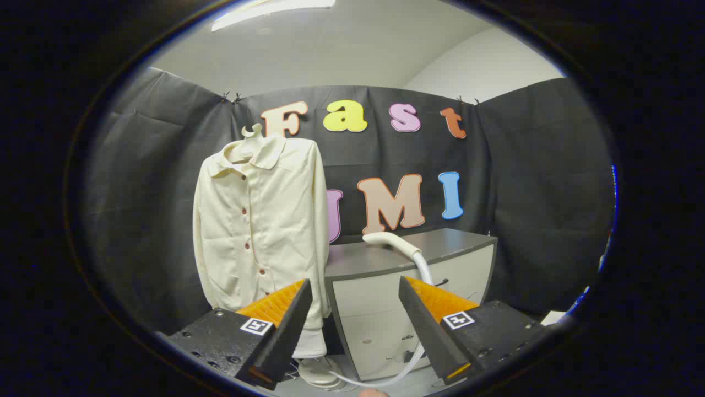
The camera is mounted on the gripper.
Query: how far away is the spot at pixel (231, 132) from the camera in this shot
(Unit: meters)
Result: It's 0.760 m away.
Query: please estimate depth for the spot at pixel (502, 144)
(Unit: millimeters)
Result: Close to 749 mm.
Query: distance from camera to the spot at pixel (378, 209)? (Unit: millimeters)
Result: Around 856 mm.
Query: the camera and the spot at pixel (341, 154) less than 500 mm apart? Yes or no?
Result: No
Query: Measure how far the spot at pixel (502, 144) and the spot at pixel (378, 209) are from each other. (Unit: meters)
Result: Straight line: 0.916 m.
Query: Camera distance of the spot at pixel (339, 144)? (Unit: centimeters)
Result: Somewhere near 84.9 cm.
